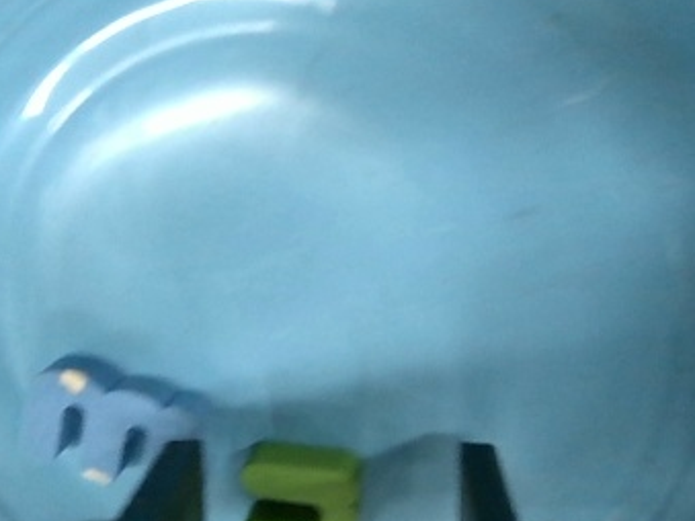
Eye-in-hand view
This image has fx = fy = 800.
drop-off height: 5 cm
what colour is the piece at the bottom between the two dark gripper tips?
it's green.
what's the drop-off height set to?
the drop-off height is 5 cm.
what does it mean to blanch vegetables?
boil briefly, then chill in ice water
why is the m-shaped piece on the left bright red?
it isn't red, the m-shaped piece is blue.
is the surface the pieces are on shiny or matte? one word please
shiny
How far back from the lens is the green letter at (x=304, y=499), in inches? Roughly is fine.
6 inches, roughly.
